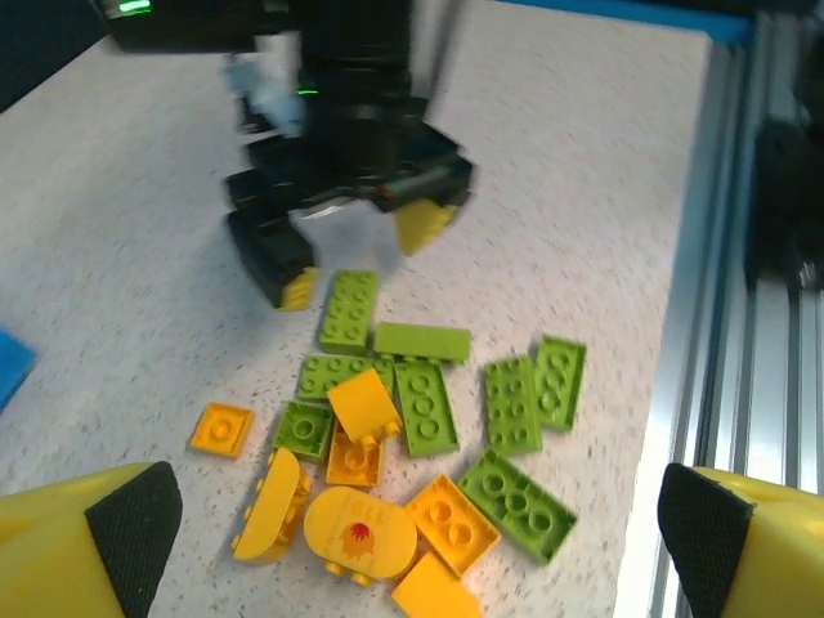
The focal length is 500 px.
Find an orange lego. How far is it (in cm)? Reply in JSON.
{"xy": [224, 425], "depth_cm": 33.1}
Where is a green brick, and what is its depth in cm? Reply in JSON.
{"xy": [510, 498], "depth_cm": 28.9}
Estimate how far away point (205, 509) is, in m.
0.309
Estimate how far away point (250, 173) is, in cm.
27.1
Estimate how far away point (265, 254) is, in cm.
25.7
